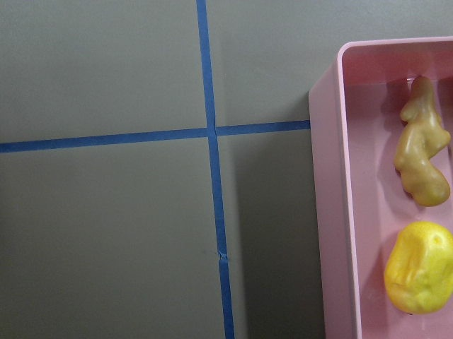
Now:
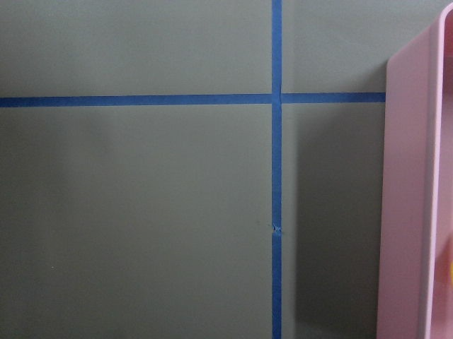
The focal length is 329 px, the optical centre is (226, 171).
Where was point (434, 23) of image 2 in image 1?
[335, 60]
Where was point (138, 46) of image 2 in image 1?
[74, 90]
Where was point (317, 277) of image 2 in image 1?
[265, 298]
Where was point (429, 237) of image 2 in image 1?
[351, 251]
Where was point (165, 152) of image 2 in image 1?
[107, 190]
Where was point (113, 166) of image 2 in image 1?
[55, 208]
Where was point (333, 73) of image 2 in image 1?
[262, 105]
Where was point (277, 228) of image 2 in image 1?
[223, 255]
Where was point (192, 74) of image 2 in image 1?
[129, 114]
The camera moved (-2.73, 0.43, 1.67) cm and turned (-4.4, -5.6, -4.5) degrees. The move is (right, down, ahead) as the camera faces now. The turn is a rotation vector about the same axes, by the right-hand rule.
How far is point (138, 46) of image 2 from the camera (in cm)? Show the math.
In image 1: (74, 90)
Lens distortion: small
Without the rotation = (74, 90) rotated by (4.4, 5.6, 4.5) degrees = (116, 56)
Shift in x = 116 − 138 = -22 px
Pixels from centre = 116 − 226 = -110 px
Depth = (focal length × move right − pixels from centre × move ahead) / shift = (329 × (-2.73) − (-110) × 1.67) / (-22) = (-898.17 − (-183.7)) / (-22) = -714.47 / (-22) = 32.5 cm
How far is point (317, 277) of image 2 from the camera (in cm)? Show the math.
In image 1: (265, 298)
Lens distortion: small
Without the rotation = (265, 298) rotated by (4.4, 5.6, 4.5) degrees = (288, 275)
Shift in x = 288 − 317 = -29 px
Pixels from centre = 288 − 226 = 62 px
Depth = (focal length × move right − pixels from centre × move ahead) / shift = (329 × (-2.73) − 62 × 1.67) / (-29) = (-898.17 − 103.54) / (-29) = -1001.71 / (-29) = 34.5 cm
